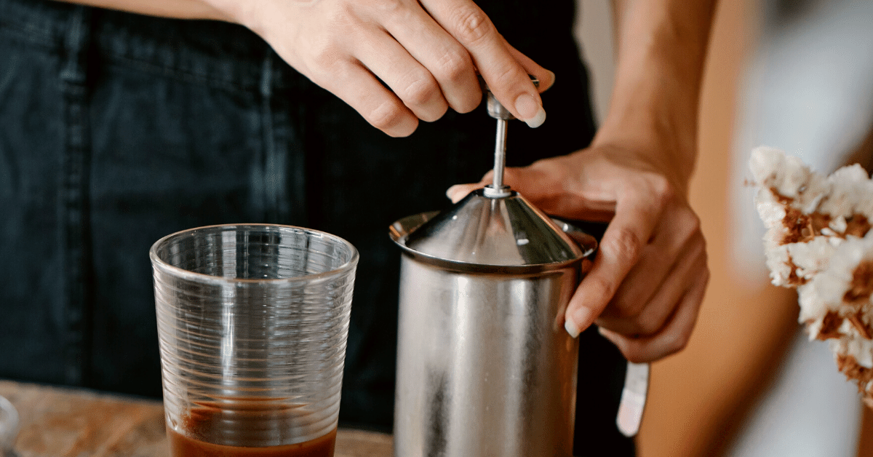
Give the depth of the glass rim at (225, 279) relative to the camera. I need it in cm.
approx. 44.4 centimetres
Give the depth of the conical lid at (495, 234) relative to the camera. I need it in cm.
approx. 48.2 centimetres
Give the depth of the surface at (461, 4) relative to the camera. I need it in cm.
approx. 55.1 centimetres
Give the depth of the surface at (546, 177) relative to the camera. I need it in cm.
approx. 63.4 centimetres
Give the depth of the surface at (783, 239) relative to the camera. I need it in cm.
approx. 46.9 centimetres
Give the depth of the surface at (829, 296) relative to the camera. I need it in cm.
approx. 42.5 centimetres
